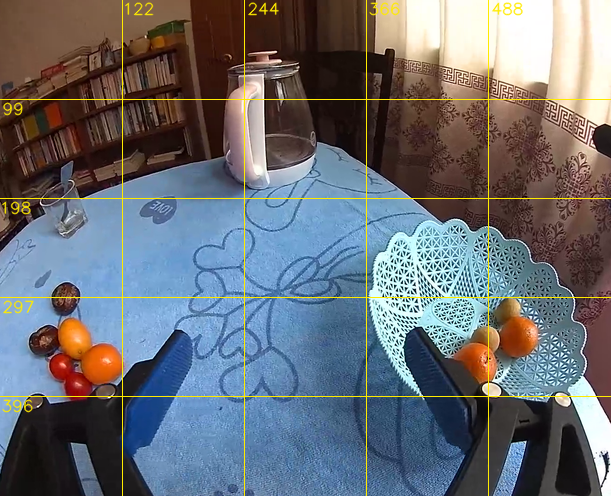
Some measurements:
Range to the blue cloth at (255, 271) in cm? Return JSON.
{"result_cm": 28.8}

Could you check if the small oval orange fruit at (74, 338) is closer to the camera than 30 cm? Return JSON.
{"result": true}

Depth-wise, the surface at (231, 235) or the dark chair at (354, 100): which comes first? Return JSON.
{"result": "surface at (231, 235)"}

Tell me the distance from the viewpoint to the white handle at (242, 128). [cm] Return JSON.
{"result_cm": 31.4}

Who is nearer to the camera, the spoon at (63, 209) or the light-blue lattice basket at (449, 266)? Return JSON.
{"result": "light-blue lattice basket"}

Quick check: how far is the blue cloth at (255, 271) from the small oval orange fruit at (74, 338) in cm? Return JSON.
{"result_cm": 19.9}

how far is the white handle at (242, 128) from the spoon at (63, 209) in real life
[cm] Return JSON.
{"result_cm": 32.0}

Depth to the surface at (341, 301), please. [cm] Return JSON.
{"result_cm": 26.0}

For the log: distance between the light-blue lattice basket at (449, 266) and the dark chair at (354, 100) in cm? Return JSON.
{"result_cm": 107.9}

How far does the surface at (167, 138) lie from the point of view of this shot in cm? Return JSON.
{"result_cm": 165.2}

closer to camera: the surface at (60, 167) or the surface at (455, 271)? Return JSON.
{"result": "surface at (455, 271)"}

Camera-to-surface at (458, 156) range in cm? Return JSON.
{"result_cm": 78.5}

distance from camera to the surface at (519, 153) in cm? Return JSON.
{"result_cm": 57.8}

